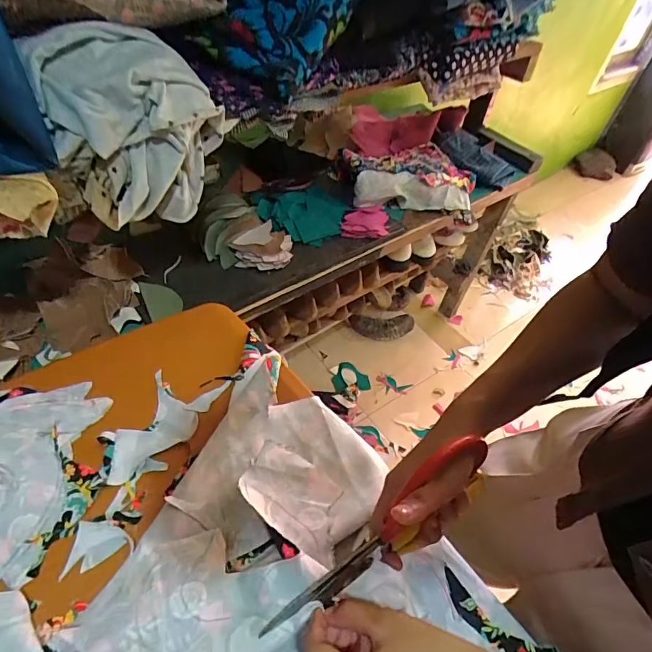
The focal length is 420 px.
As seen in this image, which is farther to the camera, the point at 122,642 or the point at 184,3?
the point at 184,3

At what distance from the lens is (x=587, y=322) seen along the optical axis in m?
0.354

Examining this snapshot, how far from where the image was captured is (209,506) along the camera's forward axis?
386 mm

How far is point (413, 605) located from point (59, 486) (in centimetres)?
33.6

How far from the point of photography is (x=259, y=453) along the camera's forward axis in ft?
1.393

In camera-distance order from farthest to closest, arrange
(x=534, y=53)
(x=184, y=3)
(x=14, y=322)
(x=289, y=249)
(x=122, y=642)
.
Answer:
(x=534, y=53) > (x=289, y=249) > (x=14, y=322) > (x=184, y=3) > (x=122, y=642)

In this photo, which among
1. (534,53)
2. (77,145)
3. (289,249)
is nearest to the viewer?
(77,145)

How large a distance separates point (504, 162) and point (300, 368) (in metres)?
0.783

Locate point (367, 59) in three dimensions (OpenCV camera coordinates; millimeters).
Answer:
(62, -397, 647)

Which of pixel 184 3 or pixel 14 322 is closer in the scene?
pixel 184 3

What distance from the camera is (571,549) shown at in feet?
1.185

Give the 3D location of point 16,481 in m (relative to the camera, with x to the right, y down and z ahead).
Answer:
(-0.282, 0.143, 0.384)

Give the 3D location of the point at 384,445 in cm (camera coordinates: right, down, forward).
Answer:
(16.9, 34.3, 120.3)

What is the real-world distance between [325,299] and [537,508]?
0.651m

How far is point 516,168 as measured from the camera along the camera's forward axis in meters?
1.043

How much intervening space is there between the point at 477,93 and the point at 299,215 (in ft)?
1.371

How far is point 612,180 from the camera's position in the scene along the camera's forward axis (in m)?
2.181

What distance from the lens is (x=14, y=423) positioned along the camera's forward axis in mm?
419

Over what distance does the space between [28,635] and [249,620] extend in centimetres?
16.9

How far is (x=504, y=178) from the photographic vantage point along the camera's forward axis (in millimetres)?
1018

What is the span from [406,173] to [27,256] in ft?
2.260

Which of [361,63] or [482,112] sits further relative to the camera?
[482,112]

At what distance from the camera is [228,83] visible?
54.6 cm
